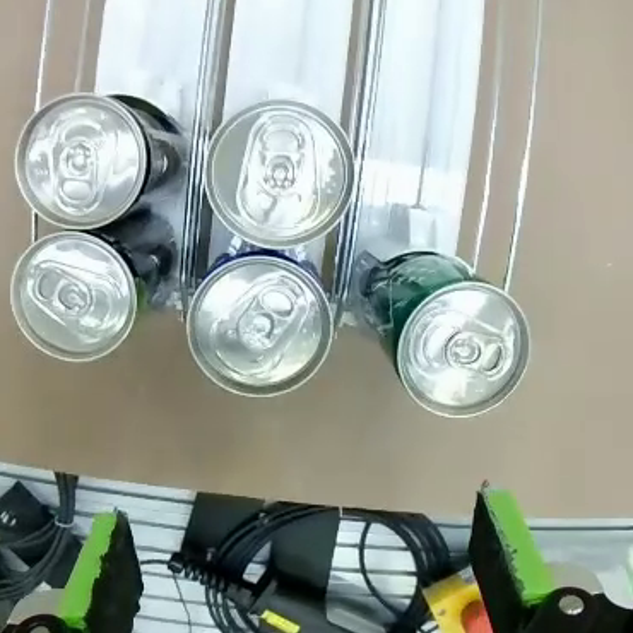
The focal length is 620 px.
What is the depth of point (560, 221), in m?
0.341
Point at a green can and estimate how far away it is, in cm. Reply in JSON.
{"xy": [462, 344], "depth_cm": 21.7}
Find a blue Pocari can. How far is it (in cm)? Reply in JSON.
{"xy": [257, 327], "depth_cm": 21.7}
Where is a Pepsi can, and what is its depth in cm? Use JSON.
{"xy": [72, 291], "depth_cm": 23.2}
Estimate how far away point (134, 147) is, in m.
0.219
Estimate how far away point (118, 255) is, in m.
0.228
